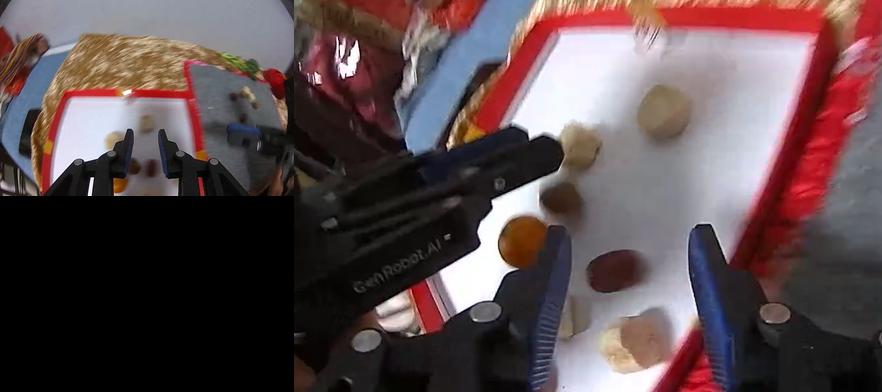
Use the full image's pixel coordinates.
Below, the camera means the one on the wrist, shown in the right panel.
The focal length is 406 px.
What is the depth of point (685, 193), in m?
0.183
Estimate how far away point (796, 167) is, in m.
0.140
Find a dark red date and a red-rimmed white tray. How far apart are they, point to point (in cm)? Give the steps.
Dark red date: pixel (613, 271), depth ≈ 18.7 cm
Red-rimmed white tray: pixel (736, 123), depth ≈ 18.1 cm
Gap in the image plane ≈ 9.0 cm
Depth gap = 18.7 − 18.1 = 0.6 cm
Distance = √(gap in the image plane² + depth gap²) = √(9.0² + 0.6²) = 9.0 cm
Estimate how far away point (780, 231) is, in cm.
13.3
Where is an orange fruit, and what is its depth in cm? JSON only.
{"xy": [521, 240], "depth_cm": 20.9}
